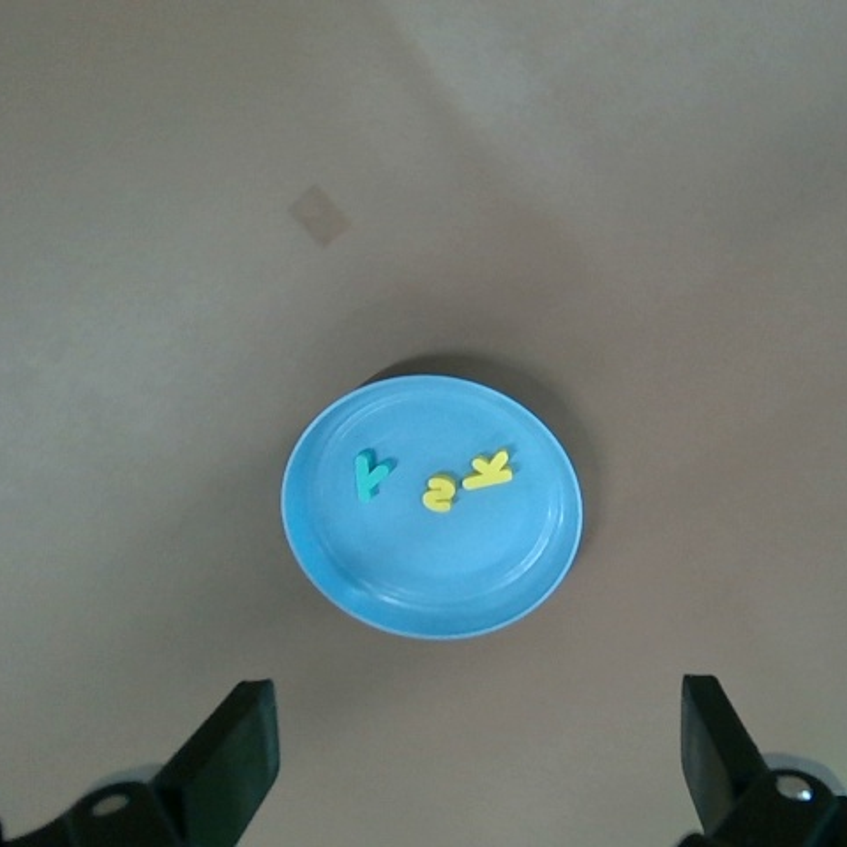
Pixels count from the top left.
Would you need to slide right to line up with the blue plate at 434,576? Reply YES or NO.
NO
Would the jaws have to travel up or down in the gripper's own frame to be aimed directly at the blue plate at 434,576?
down
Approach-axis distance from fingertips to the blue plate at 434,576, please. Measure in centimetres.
32.3
